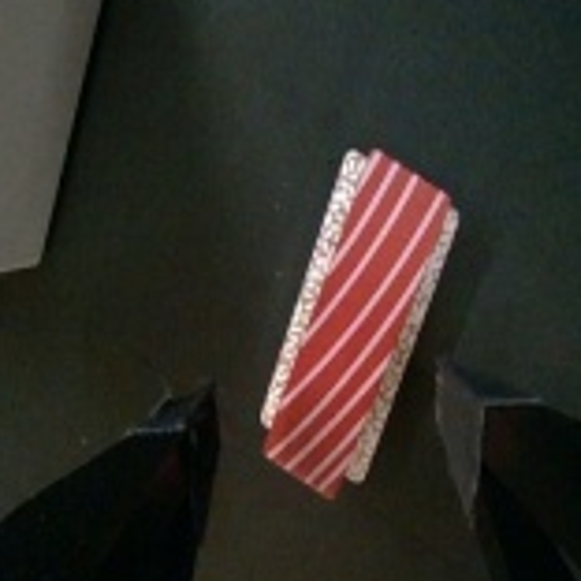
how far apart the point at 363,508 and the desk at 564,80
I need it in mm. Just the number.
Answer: 129
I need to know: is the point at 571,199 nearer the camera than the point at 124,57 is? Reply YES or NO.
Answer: YES.
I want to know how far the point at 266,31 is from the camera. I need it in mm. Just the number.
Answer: 213
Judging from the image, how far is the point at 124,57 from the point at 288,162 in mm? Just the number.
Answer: 72
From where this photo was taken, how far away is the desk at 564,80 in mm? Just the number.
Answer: 189
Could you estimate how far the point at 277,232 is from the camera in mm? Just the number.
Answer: 215
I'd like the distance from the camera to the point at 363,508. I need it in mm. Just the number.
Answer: 212
